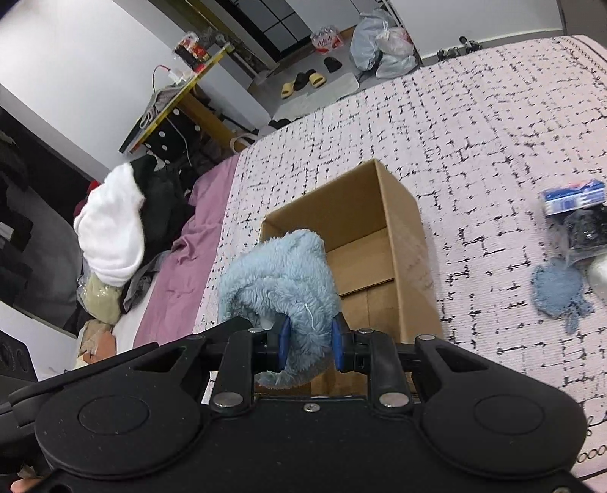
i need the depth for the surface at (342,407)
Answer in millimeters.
56mm
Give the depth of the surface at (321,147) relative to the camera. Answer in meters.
0.521m
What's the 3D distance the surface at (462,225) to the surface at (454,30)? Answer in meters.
1.363m
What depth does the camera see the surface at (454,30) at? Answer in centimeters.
94.3cm
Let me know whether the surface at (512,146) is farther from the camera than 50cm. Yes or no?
no
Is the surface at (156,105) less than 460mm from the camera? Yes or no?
no
